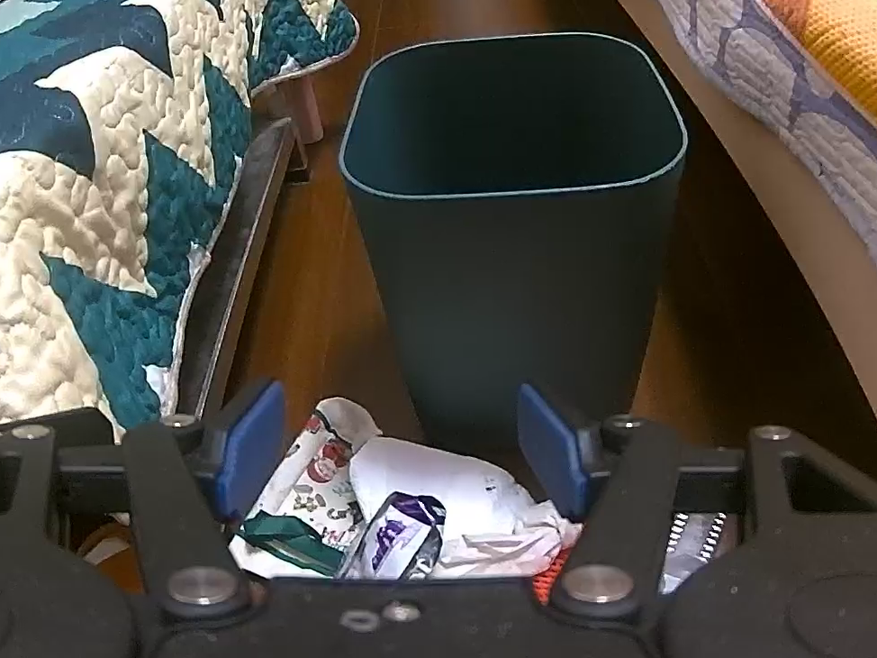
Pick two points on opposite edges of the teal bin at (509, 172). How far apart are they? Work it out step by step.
Physical size ≈ 20.0 cm
Opposite edges: (373, 273), (678, 180)
Size in the image = √((678 - 373)² + (273 - 180)²) = 319 px
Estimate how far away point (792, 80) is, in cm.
38.8
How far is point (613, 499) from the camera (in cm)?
7.0
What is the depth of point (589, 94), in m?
0.531
